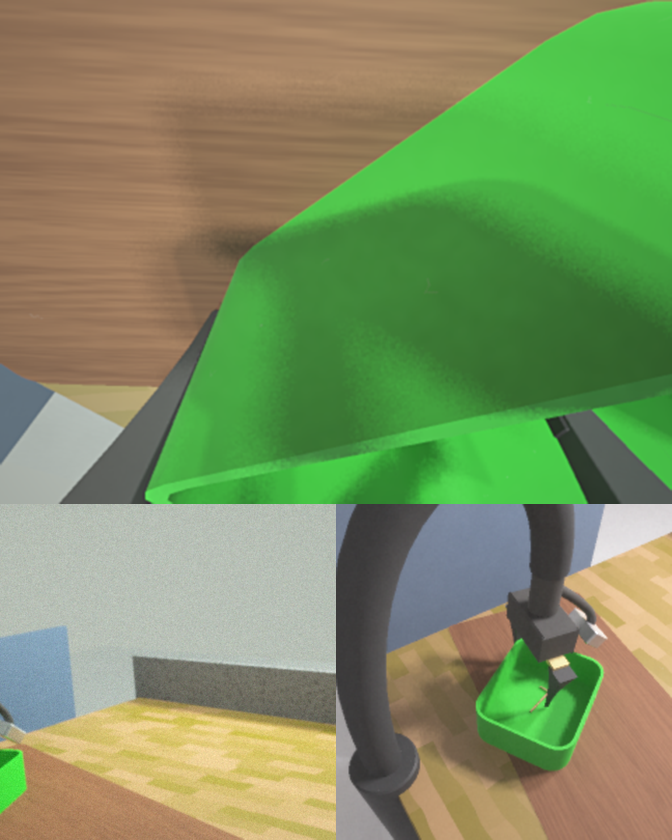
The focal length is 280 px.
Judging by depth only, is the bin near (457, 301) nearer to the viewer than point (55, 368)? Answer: Yes.
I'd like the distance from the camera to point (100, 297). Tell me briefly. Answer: 109 mm from the camera.
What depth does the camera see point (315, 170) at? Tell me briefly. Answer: I'd estimate 74 mm.
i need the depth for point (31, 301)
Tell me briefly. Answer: 111 mm, roughly.
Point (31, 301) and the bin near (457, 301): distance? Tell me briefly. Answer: I'd say 158 mm.
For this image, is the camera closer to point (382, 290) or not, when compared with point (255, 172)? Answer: Yes.
